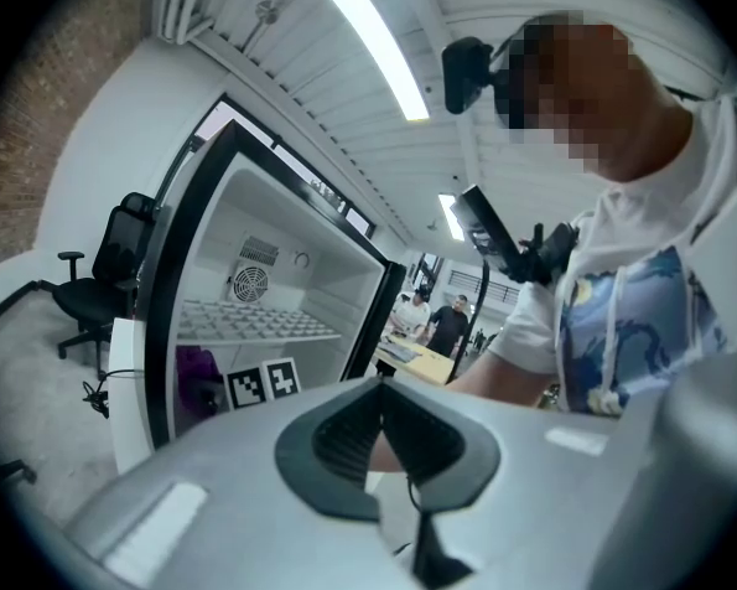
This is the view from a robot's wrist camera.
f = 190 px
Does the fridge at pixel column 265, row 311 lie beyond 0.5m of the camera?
No
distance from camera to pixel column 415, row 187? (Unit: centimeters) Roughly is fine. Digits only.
243
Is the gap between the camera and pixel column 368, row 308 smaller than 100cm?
Yes
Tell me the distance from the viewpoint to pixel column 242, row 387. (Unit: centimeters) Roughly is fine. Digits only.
20
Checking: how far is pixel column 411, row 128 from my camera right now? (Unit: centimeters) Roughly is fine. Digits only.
142
